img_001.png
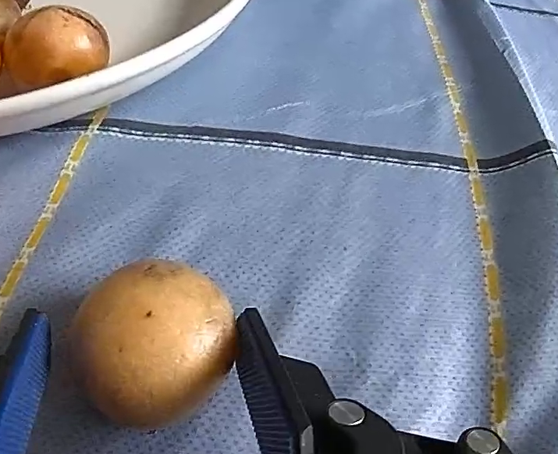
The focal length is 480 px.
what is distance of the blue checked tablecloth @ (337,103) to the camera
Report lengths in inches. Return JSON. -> {"value_in": 8.1}
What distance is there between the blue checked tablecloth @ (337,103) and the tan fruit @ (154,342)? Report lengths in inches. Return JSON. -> {"value_in": 5.5}
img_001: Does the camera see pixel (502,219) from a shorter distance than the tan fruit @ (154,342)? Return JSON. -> {"value": false}
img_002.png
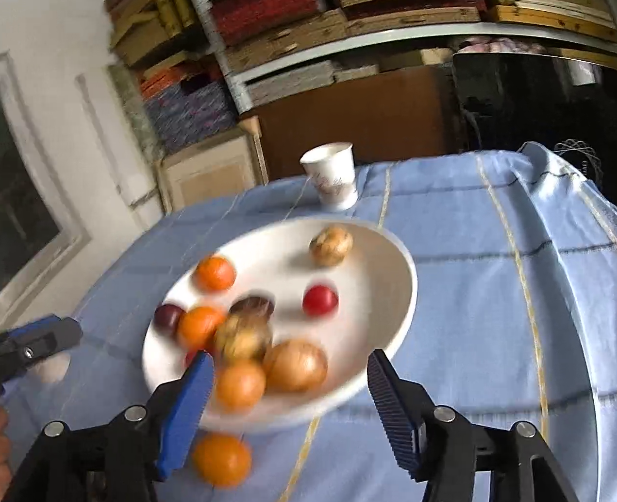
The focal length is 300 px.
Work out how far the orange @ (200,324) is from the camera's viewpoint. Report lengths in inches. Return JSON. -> {"value_in": 9.3}
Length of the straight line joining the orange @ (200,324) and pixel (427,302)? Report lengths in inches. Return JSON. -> {"value_in": 7.7}
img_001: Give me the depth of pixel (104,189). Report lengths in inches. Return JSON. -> {"value_in": 6.4}
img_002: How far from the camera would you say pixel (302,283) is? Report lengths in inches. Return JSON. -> {"value_in": 12.1}
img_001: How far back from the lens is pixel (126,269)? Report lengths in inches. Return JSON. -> {"value_in": 4.6}
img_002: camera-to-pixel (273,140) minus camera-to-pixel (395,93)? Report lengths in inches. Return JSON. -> {"value_in": 9.9}
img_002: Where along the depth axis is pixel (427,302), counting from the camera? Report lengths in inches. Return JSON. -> {"value_in": 9.5}
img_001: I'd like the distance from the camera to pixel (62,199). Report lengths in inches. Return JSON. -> {"value_in": 6.2}
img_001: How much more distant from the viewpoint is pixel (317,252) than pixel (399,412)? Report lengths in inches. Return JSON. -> {"value_in": 1.2}
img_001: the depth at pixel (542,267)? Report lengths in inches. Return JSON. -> {"value_in": 6.0}
